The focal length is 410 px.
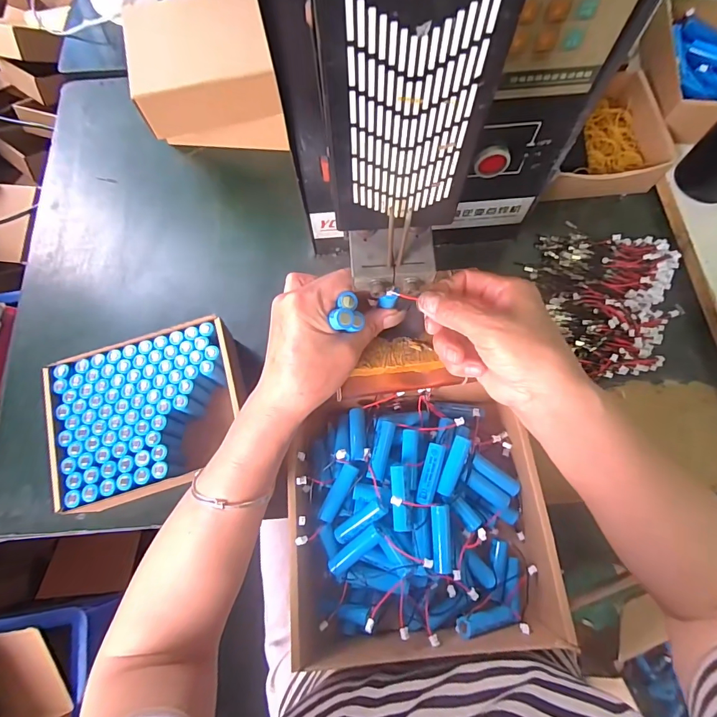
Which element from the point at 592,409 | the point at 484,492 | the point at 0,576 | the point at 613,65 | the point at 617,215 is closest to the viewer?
the point at 592,409

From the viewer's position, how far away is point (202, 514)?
293 mm

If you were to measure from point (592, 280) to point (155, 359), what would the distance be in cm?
43.7

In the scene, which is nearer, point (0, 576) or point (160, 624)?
point (160, 624)

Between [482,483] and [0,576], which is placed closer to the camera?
[482,483]

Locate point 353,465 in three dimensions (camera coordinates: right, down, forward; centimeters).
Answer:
(-0.4, 8.8, 34.0)

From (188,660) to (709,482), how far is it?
0.459m

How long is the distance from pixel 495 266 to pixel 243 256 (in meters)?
0.294

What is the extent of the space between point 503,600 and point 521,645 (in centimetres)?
4.6

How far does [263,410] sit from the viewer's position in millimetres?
282

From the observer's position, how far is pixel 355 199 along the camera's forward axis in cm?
21.3

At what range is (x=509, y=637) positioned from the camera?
307mm

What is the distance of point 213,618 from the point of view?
0.299 metres

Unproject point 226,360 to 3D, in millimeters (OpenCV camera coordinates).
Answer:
(-120, 2, 378)

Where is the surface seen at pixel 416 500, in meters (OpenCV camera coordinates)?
(0.046, 0.113, 0.329)

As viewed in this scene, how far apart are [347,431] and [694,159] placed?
18.27 inches

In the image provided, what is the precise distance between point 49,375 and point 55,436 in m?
0.059

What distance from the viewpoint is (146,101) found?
0.427m

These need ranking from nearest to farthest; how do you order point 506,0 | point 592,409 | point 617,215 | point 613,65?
point 506,0
point 592,409
point 613,65
point 617,215

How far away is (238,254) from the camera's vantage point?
48.7cm

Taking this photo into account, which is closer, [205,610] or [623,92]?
[205,610]

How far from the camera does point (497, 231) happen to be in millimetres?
466

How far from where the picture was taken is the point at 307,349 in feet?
0.894
